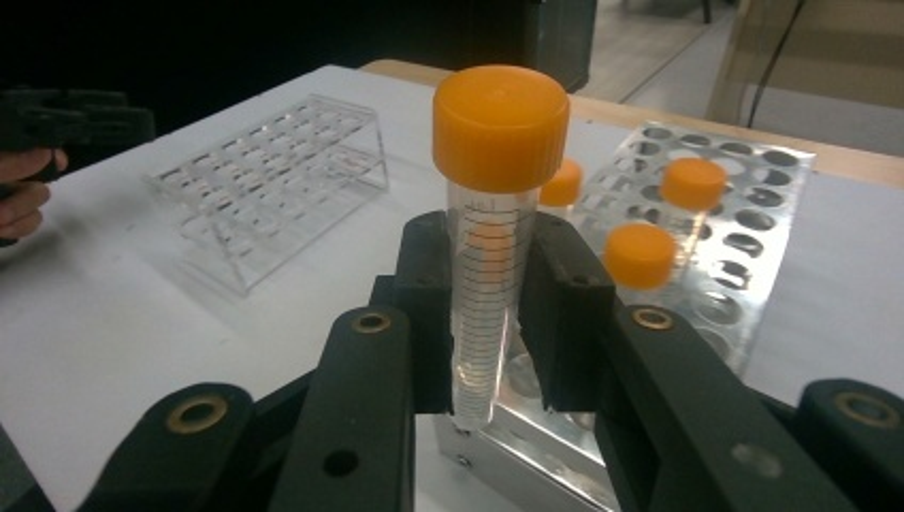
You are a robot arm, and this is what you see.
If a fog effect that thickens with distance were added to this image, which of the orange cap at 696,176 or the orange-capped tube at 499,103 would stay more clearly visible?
the orange-capped tube
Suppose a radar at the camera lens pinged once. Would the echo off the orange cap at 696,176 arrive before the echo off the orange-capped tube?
no
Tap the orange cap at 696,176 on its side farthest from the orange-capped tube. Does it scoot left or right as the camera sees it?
left
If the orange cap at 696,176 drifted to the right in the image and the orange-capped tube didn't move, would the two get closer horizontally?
no
